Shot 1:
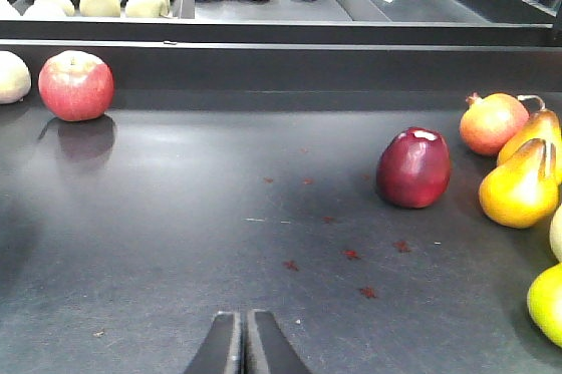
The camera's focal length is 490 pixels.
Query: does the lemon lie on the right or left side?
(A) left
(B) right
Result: B
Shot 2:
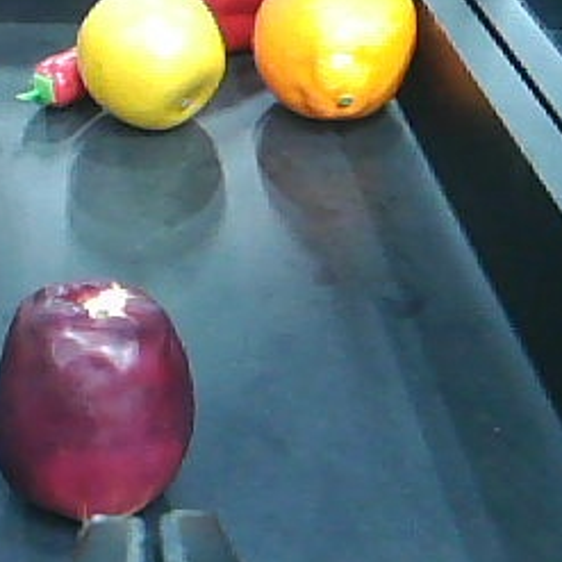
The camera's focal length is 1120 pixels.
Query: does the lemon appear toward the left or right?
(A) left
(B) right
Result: A
